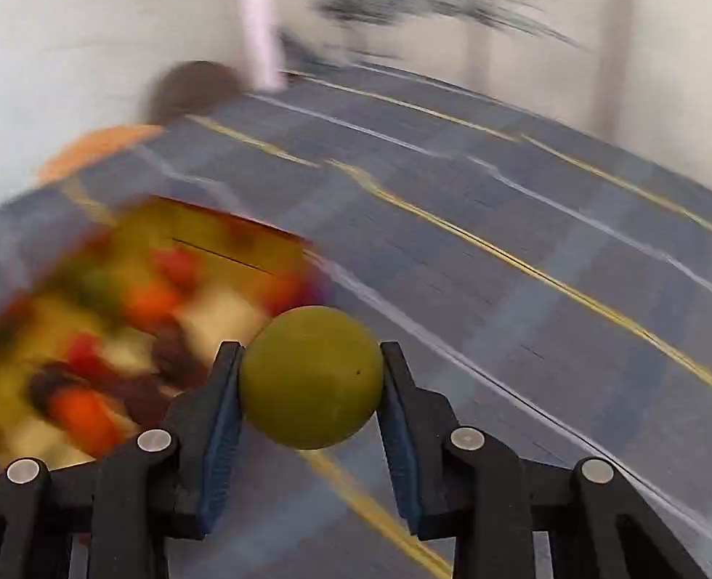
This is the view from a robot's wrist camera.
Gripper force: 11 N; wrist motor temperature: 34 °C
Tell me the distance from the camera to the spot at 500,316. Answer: 12.1 in
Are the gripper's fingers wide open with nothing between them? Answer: No, they're holding something.
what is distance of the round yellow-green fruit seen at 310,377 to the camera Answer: 3.8 in
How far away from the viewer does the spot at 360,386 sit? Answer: 3.9 in
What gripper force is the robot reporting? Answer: The robot is reporting a gripper force of 11 N.
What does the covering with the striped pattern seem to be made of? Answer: Woven fabric
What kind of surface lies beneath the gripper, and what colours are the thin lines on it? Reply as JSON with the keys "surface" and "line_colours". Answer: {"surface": "grey-blue striped or checked cloth", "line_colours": ["yellow", "white"]}
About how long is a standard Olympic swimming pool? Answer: A standard Olympic swimming pool is 50 metres long.
